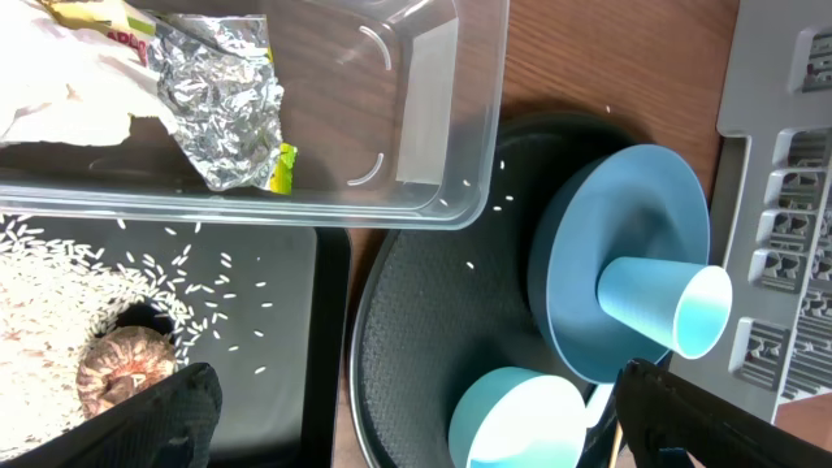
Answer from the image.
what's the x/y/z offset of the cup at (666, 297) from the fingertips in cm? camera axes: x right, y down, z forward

(19.3, 1.5, 23.0)

